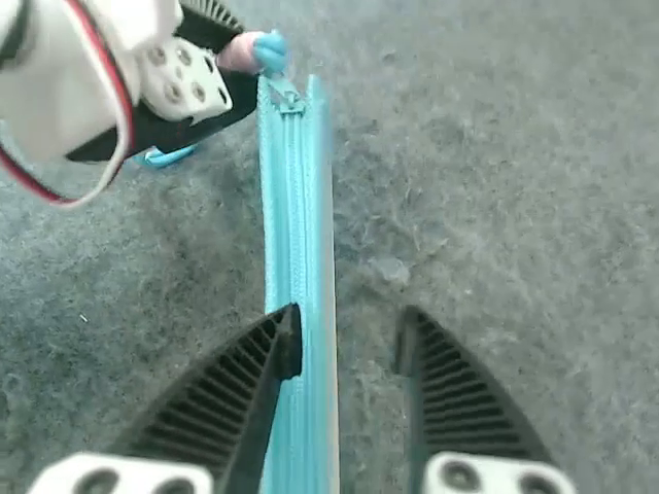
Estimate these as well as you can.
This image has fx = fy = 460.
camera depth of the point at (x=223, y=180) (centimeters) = 26
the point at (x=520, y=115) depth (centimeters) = 31
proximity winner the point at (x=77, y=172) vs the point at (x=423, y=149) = point at (x=77, y=172)
